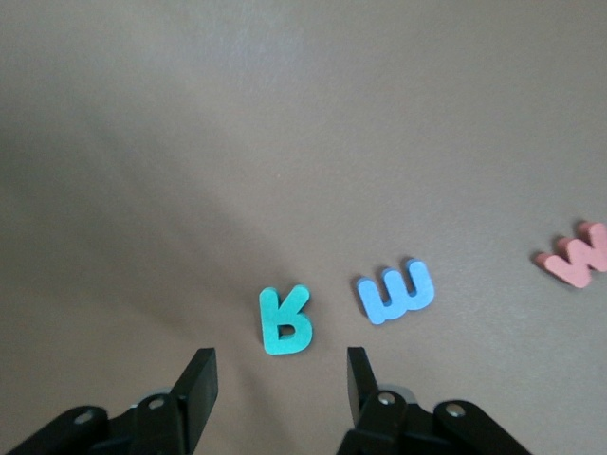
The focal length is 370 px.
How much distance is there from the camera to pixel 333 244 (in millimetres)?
196

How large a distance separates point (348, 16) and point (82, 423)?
0.206m

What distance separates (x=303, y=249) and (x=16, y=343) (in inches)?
6.51

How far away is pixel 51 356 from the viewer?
0.199 m

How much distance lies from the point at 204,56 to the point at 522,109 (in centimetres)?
17.0

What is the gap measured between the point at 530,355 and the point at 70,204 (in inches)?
10.32

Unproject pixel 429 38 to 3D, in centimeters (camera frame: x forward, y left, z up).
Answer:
(19.1, -6.5, 10.0)

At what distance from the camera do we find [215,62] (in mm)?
192

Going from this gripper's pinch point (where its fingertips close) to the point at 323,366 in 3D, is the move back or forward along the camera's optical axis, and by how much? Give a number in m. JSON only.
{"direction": "forward", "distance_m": 0.035}

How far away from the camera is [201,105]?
193 mm

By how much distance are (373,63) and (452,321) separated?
0.144 meters

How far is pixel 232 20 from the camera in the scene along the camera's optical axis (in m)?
0.191

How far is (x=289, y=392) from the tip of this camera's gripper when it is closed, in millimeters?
46

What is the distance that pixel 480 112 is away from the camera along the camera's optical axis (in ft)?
0.631

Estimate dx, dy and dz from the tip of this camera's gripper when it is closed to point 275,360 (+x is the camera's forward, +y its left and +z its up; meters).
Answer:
(0.035, 0.005, -0.012)

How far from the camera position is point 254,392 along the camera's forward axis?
20.0 centimetres

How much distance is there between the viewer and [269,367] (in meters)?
0.199

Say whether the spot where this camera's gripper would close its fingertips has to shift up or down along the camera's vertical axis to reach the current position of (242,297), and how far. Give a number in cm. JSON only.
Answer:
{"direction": "up", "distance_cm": 2.3}

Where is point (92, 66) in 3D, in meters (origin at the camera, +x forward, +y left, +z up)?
(0.192, 0.113, 0.086)

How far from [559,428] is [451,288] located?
0.326ft

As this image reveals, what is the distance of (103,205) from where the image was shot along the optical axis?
0.640ft

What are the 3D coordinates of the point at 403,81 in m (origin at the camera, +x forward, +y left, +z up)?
(0.192, -0.051, 0.077)
